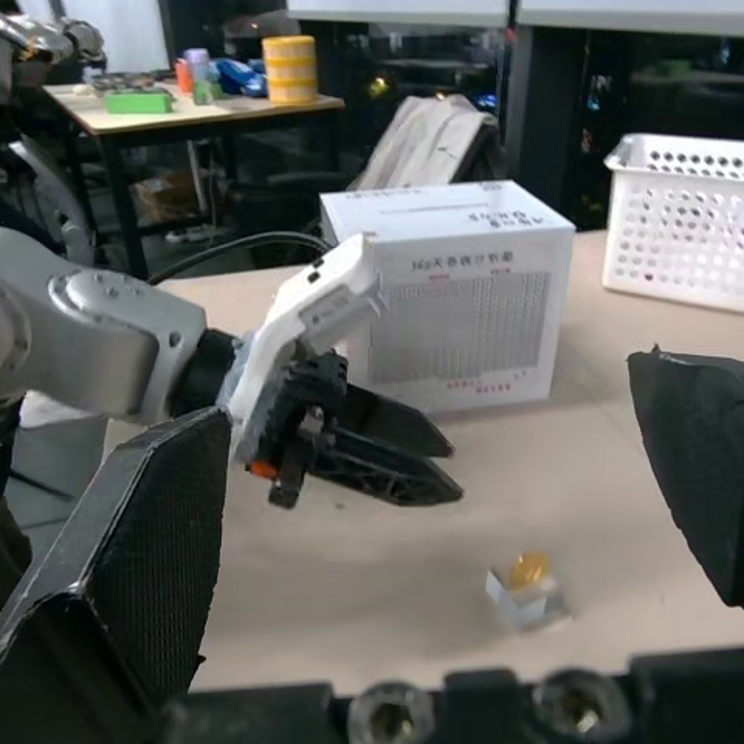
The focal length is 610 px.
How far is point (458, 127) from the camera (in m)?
1.15
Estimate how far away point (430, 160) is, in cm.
119.1
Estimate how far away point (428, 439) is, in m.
0.34
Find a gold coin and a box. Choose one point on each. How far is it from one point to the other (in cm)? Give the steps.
Gold coin: pixel (530, 566), depth ≈ 33.2 cm
Box: pixel (471, 254), depth ≈ 40.8 cm
Difference in the image plane ≈ 18.6 cm
Depth difference = 40.8 - 33.2 = 7.6 cm
Total distance = sqrt(difference in the image plane^2 + depth difference^2) = sqrt(18.6^2 + 7.6^2) = 20.1 cm
